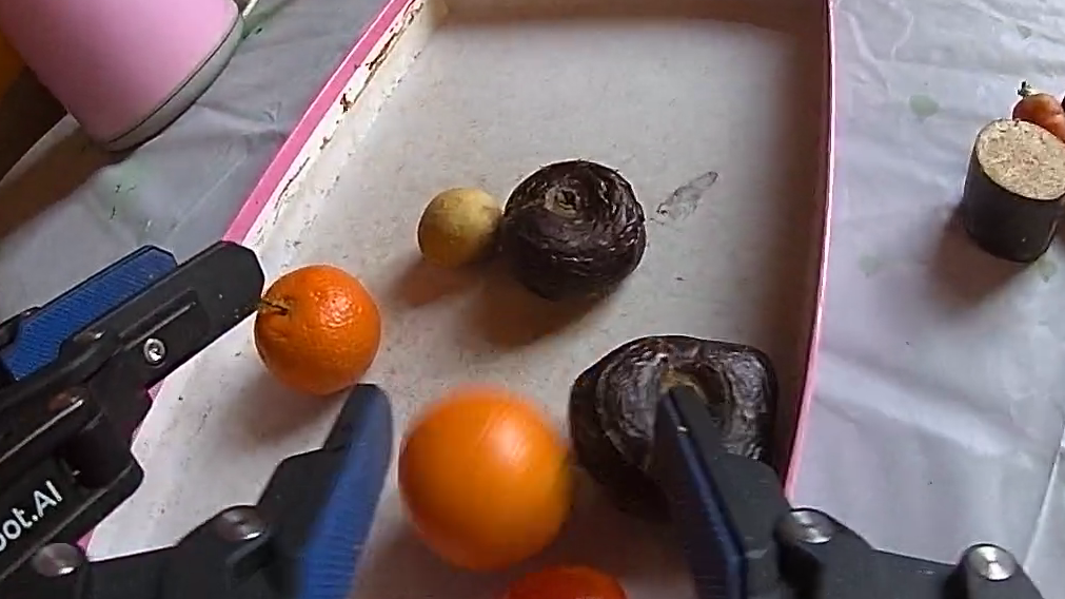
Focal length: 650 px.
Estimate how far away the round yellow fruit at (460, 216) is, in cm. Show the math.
Physical size ≈ 2.5 cm
Endpoints: (449, 267), (467, 187)
Apparent size = √((467 - 449)² + (267 - 187)²) = 82 px
Distance = focal length · physical size / apparent size = 650 · 2.5 / 82 = 19.8 cm
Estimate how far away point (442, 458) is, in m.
0.124
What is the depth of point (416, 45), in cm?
29.6
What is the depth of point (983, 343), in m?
0.142
